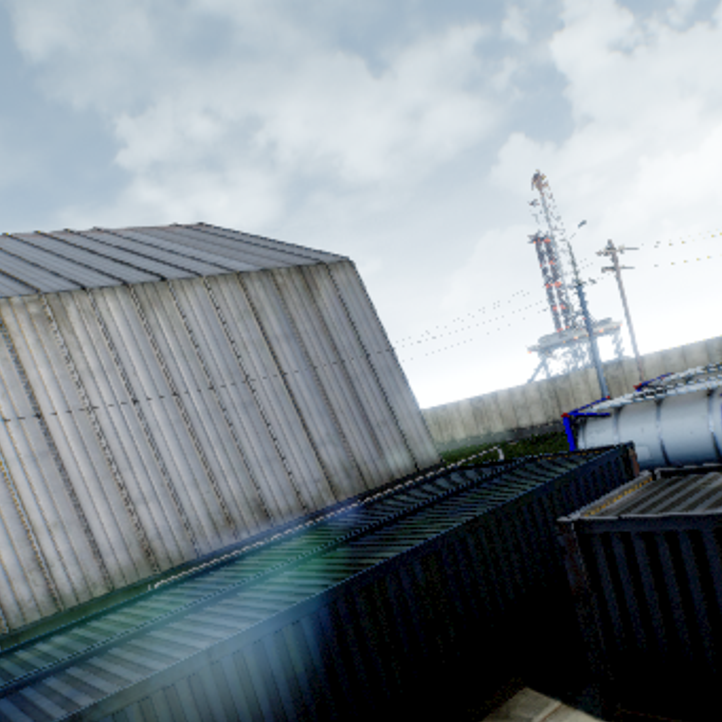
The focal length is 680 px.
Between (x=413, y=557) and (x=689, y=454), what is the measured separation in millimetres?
14454

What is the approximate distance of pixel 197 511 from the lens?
855 inches

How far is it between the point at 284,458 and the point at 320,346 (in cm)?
533

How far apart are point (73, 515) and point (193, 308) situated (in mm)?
8821

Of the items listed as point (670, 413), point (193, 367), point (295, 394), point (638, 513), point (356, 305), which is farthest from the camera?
point (356, 305)

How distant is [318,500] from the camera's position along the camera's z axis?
24.3 m

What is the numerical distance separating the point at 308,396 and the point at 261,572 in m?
15.3

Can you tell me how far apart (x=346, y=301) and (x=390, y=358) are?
3.03 meters

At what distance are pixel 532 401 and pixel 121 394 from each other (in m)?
30.1

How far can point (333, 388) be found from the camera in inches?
1064

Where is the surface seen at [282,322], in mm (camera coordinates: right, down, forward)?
(-3040, -1283, 27125)

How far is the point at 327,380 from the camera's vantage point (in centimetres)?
2705

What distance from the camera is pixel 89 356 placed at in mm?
22259

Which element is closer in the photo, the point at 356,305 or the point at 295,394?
the point at 295,394

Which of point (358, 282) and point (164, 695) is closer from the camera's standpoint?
point (164, 695)

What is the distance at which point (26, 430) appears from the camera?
791 inches

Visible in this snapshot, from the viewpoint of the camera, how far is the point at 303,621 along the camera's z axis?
8.40 metres

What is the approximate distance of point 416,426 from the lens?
28.5 m

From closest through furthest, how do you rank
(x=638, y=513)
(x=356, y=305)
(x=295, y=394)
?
(x=638, y=513)
(x=295, y=394)
(x=356, y=305)

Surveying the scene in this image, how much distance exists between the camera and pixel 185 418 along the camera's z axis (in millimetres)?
22914

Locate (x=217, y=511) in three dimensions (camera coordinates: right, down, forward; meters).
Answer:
(-4.79, 5.06, 22.05)

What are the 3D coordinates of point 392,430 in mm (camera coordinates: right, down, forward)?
(1305, 2996, 27698)

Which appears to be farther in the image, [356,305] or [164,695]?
[356,305]
